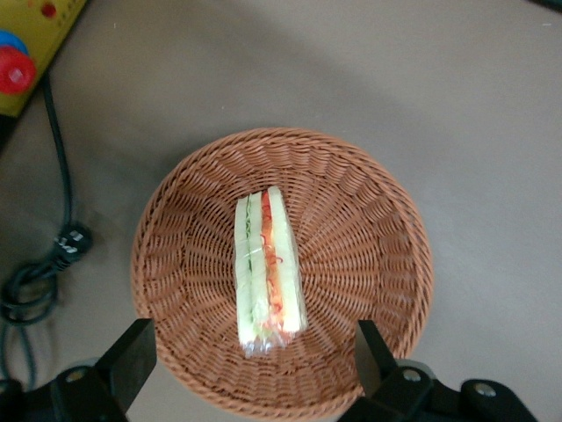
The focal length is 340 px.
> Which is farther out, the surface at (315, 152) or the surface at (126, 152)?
the surface at (126, 152)
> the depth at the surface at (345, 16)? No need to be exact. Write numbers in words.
three hundred fifty-four millimetres
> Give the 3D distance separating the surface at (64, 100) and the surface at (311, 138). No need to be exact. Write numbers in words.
two hundred eighty-two millimetres
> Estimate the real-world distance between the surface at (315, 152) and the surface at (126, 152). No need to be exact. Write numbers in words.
two hundred thirteen millimetres
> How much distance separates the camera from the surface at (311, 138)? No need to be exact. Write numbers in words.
three hundred thirteen millimetres
